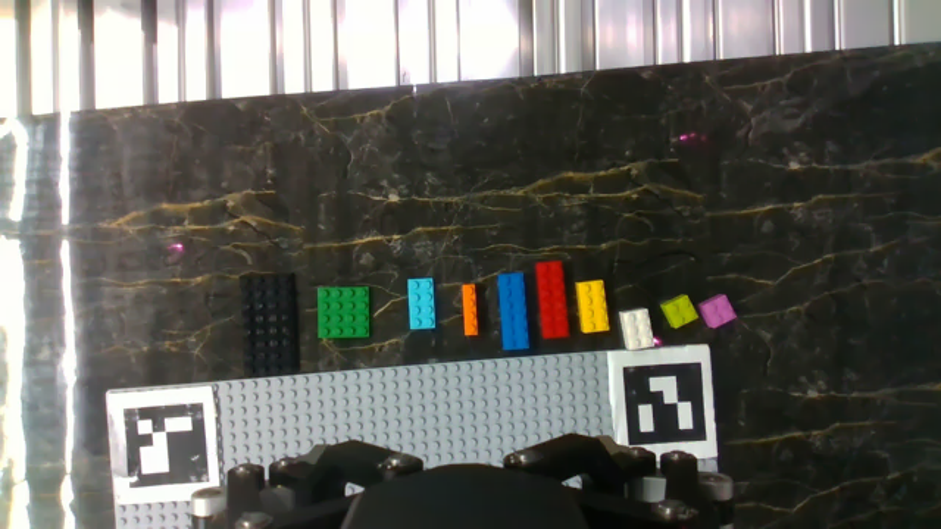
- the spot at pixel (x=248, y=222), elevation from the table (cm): 0.0
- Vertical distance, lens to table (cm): 42.4
